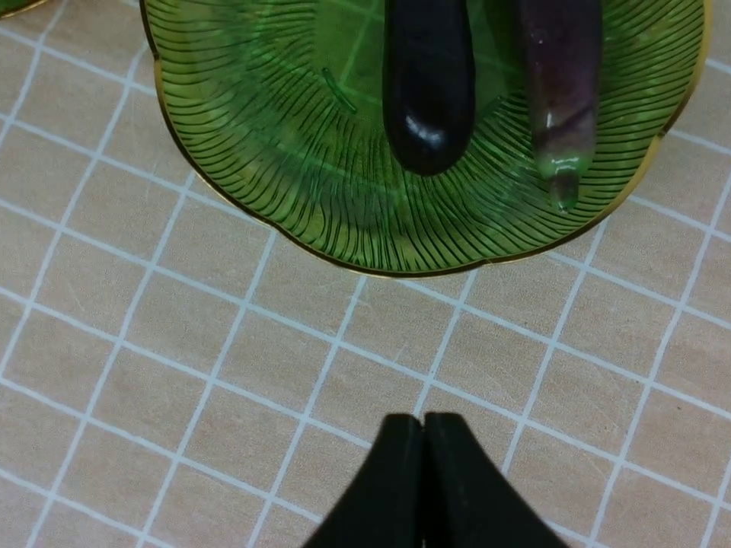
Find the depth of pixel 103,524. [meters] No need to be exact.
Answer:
0.33 meters
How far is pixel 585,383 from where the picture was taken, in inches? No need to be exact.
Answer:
13 inches
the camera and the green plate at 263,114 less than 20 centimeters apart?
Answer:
no
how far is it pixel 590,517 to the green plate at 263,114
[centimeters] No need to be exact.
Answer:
25 centimeters
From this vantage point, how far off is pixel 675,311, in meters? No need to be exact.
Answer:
0.33 meters
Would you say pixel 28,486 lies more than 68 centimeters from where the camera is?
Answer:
no
